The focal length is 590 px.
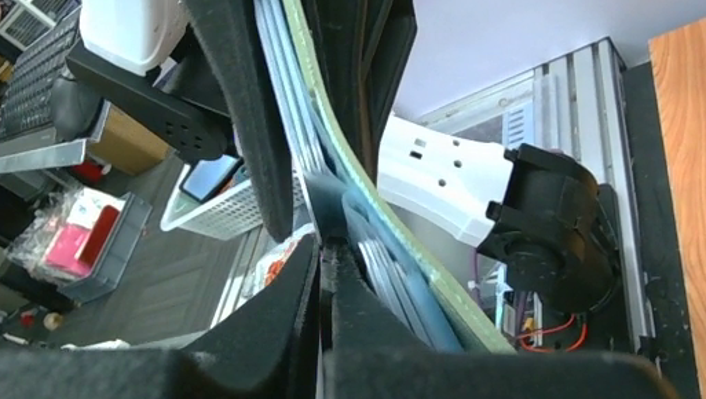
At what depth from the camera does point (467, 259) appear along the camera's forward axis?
0.60 meters

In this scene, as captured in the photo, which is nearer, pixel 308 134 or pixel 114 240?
pixel 308 134

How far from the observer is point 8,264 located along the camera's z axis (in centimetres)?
352.3

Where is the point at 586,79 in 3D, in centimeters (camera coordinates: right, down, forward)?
(25.6, -13.2, 64.1)

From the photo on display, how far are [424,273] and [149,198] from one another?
388.1 cm

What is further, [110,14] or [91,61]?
[91,61]

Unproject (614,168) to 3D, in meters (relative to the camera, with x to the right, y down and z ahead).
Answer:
(0.243, -0.029, 0.549)

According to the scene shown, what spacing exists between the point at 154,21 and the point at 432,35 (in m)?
0.42

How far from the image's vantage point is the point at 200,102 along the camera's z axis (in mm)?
410

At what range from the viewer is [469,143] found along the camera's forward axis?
16.73 inches

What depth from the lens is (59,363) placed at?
3.4 centimetres

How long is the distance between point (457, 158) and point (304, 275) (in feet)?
1.05

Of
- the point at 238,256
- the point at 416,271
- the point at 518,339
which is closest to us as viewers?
the point at 416,271

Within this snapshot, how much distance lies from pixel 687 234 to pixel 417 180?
23.0 cm

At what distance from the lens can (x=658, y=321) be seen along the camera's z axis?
0.46 m

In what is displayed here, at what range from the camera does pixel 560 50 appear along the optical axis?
681 mm

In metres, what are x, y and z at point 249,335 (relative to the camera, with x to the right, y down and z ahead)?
(-0.015, 0.019, 0.085)

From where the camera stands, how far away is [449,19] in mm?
680

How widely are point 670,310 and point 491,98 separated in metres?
0.35

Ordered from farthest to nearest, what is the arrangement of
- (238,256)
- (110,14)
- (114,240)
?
1. (114,240)
2. (238,256)
3. (110,14)

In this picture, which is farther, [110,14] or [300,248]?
[110,14]

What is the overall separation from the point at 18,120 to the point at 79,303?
3.24m

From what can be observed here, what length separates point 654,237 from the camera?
500mm
